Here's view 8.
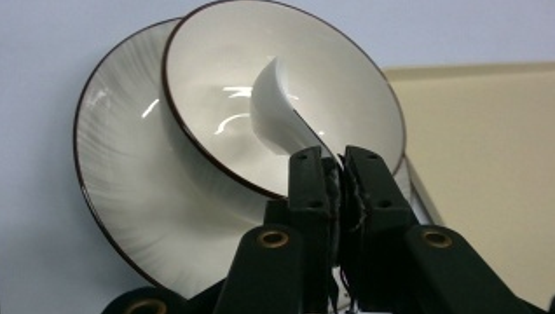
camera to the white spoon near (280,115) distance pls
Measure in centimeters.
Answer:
I'd say 14.2 cm.
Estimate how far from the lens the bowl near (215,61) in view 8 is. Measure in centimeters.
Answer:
The camera is 18.2 cm from the bowl near (215,61) in view 8.
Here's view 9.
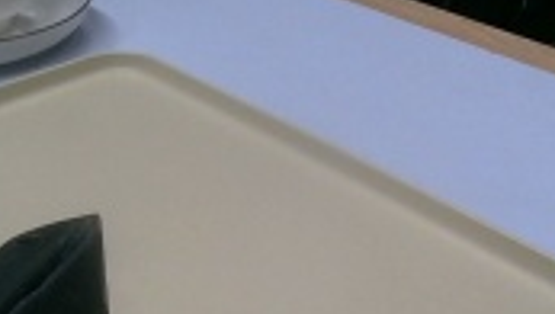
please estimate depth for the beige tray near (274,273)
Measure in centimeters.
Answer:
Estimated at 31.6 cm.
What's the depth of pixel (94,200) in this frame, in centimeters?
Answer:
Around 36.0 cm.
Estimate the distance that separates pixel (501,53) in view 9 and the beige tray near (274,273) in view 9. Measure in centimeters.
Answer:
I'd say 35.3 cm.
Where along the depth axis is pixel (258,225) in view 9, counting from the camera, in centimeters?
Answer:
Maybe 34.5 cm.
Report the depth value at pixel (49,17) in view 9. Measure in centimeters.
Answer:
Approximately 51.5 cm.
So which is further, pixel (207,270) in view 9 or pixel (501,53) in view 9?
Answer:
I'd go with pixel (501,53) in view 9.
